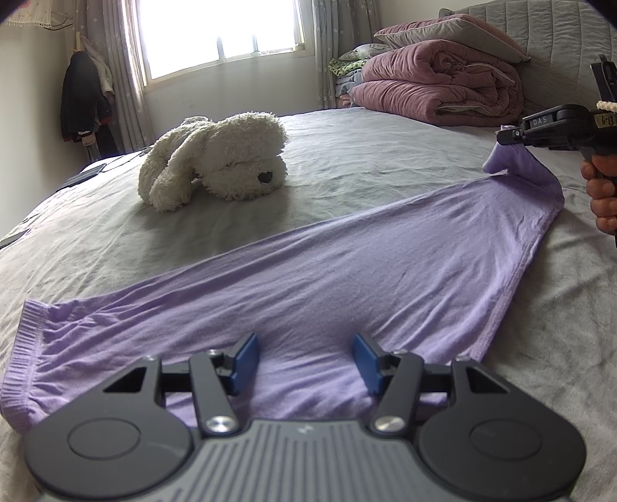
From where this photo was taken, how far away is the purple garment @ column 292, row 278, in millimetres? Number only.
196
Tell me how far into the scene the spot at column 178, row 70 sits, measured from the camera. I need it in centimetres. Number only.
177.9
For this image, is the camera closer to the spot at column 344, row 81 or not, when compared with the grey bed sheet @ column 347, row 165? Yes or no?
No
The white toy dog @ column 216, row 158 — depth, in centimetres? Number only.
32.8
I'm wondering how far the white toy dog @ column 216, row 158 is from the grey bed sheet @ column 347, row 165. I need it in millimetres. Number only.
202
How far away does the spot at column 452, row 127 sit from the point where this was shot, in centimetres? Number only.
73.7
